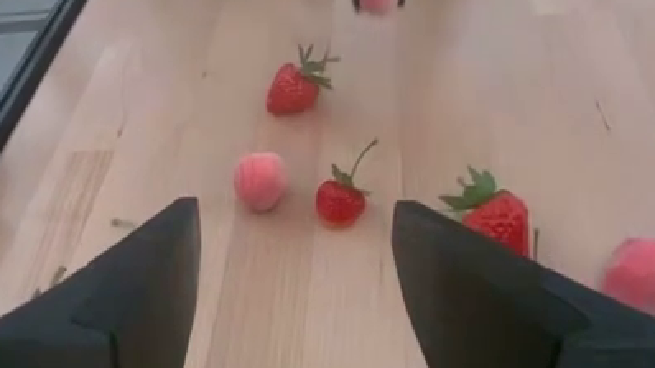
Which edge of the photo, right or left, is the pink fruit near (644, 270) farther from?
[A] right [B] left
B
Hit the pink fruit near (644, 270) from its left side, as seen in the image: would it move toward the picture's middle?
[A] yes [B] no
B
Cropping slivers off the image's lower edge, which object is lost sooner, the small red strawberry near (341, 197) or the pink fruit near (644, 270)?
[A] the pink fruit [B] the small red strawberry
A
